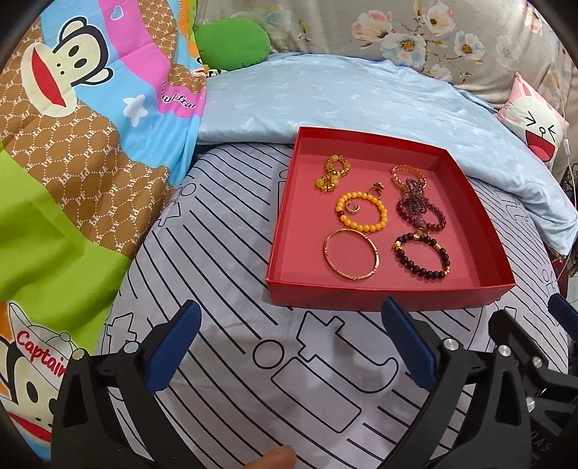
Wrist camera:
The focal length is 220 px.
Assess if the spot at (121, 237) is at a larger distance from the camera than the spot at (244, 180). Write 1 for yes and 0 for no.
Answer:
0
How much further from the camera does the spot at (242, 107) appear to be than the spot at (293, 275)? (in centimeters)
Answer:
roughly 16.3 centimetres
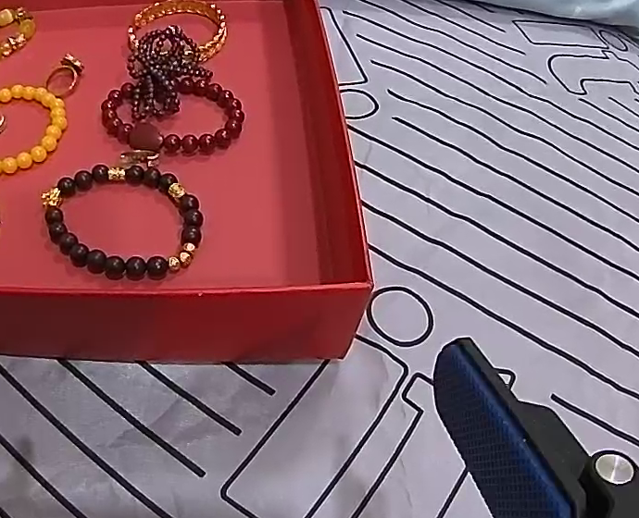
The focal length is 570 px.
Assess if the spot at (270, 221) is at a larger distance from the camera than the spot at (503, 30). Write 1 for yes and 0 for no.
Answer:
0
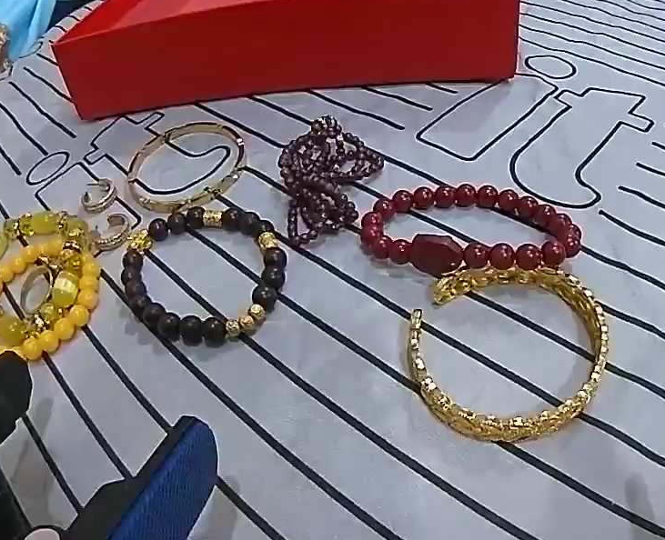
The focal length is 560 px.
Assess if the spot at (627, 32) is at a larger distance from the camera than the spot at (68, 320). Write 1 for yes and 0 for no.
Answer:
1
